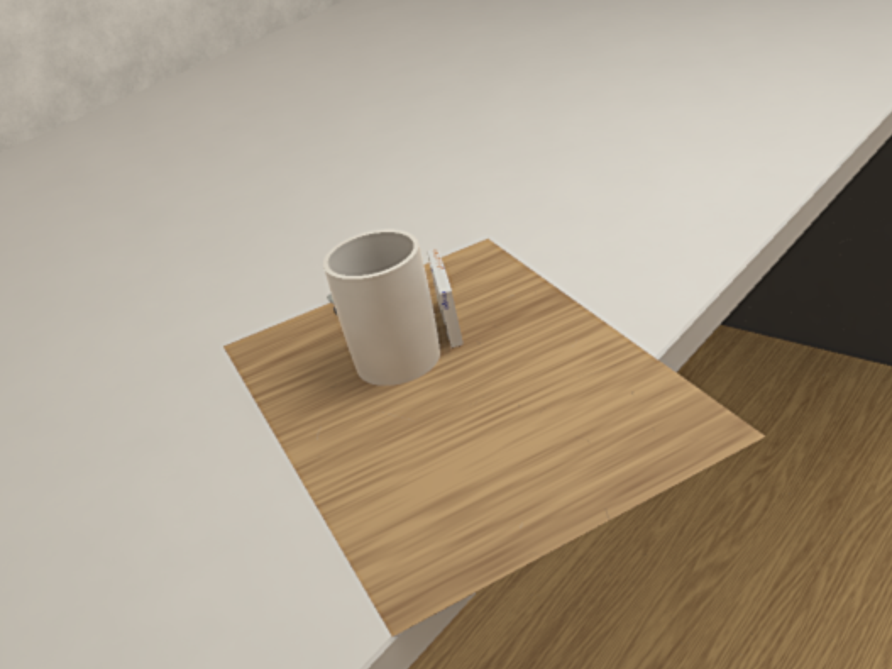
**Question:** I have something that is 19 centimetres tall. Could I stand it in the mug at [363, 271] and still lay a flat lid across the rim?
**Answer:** No

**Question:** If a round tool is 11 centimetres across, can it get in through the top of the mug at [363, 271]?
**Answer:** No

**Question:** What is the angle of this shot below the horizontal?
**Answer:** ~32 degrees

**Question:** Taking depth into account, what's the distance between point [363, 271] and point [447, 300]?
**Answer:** ~7 centimetres

